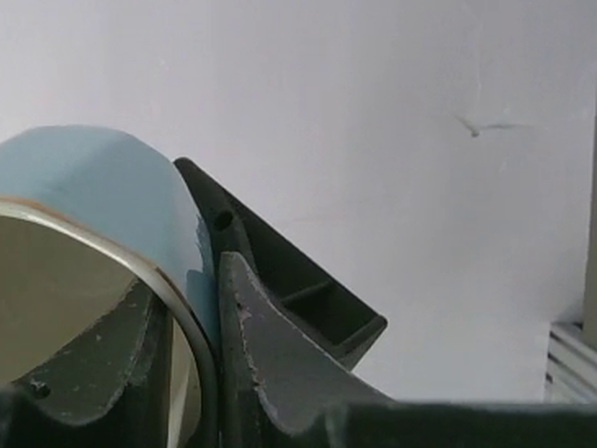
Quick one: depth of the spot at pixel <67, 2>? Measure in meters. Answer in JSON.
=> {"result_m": 0.739}
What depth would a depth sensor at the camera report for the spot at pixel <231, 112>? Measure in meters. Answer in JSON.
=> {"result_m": 0.798}
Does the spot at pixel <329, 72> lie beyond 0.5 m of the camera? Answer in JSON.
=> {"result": true}
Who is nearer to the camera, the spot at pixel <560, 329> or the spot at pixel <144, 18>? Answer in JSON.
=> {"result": "spot at pixel <144, 18>"}
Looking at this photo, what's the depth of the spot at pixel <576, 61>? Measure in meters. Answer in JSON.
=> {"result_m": 0.838}
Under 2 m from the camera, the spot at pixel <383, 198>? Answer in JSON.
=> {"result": true}
